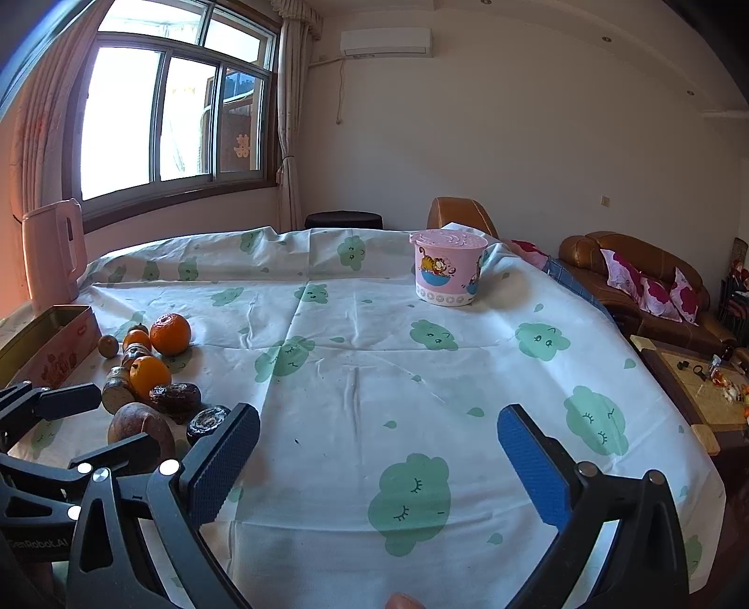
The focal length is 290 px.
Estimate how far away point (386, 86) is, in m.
1.836
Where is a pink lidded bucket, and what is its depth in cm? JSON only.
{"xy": [447, 272], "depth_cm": 33.6}
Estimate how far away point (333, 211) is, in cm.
227.8
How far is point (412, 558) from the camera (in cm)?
10.4
